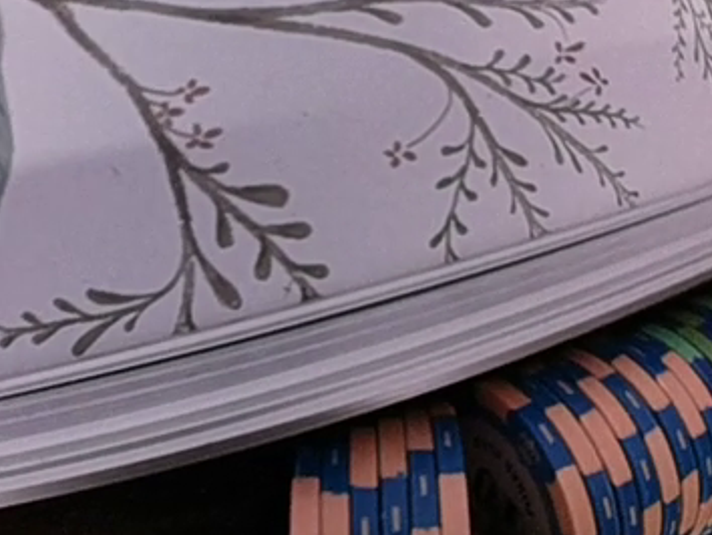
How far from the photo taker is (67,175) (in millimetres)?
89

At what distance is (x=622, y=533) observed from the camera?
3.18 inches

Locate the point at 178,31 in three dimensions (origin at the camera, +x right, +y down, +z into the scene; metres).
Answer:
(-0.025, -0.033, 0.090)

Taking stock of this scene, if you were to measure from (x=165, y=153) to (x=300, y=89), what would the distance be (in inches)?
0.86

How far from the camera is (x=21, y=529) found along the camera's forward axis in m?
0.092

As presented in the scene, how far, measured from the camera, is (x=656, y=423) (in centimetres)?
8.5

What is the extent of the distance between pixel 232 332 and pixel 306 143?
0.100 ft

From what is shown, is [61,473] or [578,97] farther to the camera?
[578,97]

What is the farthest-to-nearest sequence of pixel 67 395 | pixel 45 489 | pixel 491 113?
pixel 491 113, pixel 67 395, pixel 45 489

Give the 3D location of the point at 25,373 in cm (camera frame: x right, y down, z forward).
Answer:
(-4.9, 1.7, 9.3)

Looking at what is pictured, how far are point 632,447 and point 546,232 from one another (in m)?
0.047

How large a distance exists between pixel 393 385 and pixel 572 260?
43 mm

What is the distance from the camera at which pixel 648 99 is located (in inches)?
4.74

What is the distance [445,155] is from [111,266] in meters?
0.054

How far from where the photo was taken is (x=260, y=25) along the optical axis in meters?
0.094

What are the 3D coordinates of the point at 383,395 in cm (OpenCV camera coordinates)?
(0.3, 1.5, 7.8)

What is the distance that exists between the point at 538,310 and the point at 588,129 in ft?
0.148

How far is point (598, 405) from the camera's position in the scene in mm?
87

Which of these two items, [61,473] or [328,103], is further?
[328,103]

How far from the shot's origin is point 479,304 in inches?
3.73

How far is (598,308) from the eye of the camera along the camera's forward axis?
3.44 inches

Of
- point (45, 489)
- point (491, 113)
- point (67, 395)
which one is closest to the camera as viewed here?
point (45, 489)

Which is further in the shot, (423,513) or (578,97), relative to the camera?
(578,97)
